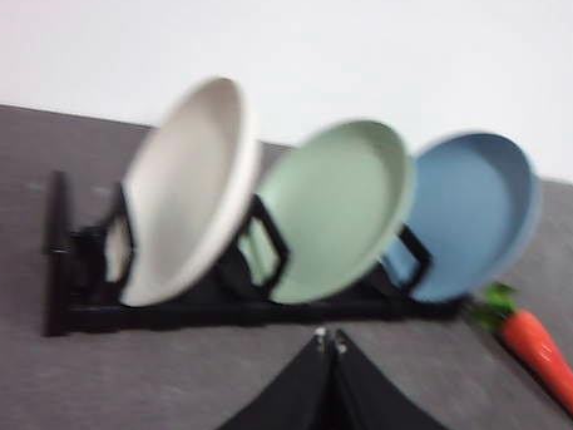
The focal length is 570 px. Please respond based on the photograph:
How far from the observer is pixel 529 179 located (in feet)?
1.782

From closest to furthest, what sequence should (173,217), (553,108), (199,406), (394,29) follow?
(199,406)
(173,217)
(394,29)
(553,108)

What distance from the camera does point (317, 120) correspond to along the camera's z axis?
92.1 cm

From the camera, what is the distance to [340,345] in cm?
12.0

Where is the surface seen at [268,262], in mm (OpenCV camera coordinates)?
(-17, 48, 567)

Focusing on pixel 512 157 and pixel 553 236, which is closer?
pixel 512 157

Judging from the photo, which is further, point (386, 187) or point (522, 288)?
point (522, 288)

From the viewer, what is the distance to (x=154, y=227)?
505mm

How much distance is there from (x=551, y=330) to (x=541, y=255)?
0.194 meters

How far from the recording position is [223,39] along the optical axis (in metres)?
0.793

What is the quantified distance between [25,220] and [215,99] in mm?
219

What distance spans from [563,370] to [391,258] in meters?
0.201

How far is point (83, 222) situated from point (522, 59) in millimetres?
780

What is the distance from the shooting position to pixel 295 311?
0.524 m

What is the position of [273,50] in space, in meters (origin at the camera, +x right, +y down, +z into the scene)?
(-0.017, -0.235, 0.828)

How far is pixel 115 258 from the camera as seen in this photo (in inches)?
19.85

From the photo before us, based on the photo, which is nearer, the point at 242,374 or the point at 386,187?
the point at 242,374

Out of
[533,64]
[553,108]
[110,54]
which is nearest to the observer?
[110,54]

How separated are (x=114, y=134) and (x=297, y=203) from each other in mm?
301

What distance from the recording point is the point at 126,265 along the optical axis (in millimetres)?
448

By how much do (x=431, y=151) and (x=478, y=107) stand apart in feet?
1.384

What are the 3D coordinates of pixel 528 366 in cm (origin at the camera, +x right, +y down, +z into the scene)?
(24.7, 15.5, 56.1)

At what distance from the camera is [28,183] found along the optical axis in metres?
0.608
